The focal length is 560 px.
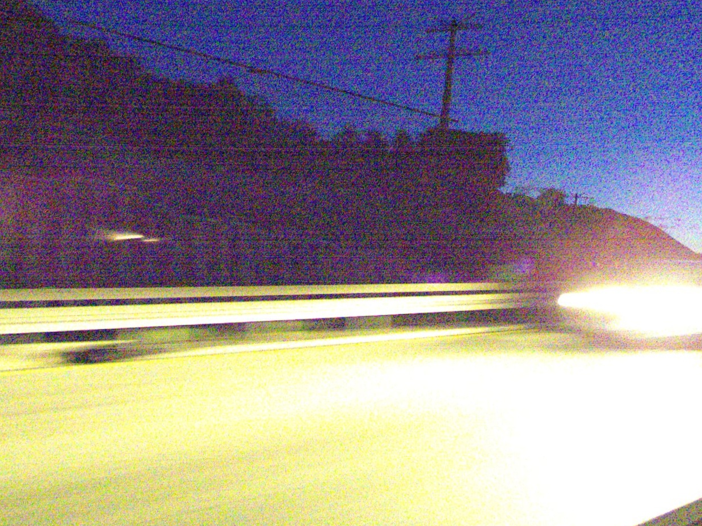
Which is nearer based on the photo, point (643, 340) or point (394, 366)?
point (394, 366)

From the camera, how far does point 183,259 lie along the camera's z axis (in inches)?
2099

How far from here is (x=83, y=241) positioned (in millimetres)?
47826

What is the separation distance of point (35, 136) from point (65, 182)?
583 inches

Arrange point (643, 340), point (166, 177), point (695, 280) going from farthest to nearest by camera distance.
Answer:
point (166, 177)
point (695, 280)
point (643, 340)

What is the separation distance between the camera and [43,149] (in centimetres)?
5610

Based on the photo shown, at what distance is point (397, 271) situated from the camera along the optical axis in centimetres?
7122

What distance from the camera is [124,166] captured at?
6399 centimetres

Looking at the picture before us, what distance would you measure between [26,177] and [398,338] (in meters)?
45.1

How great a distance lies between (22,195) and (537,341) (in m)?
47.3

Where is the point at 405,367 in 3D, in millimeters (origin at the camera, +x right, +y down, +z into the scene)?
(717, 1347, 7605)

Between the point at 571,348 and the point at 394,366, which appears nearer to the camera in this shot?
the point at 394,366

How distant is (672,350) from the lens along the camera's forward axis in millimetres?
9975

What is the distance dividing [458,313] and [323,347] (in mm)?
4830

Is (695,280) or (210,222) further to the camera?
(210,222)

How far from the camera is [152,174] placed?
2727 inches

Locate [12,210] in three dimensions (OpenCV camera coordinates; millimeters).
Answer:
(-28279, -4199, 44700)

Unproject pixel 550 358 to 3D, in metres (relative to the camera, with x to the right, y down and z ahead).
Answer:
(2.96, 1.38, 8.64)

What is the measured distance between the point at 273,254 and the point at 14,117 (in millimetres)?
32310

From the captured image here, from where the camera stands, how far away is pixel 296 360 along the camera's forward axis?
7.90 meters

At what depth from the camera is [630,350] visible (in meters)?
9.65

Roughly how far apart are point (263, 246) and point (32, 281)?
22.5 m

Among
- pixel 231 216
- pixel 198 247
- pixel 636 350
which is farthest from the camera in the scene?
pixel 231 216
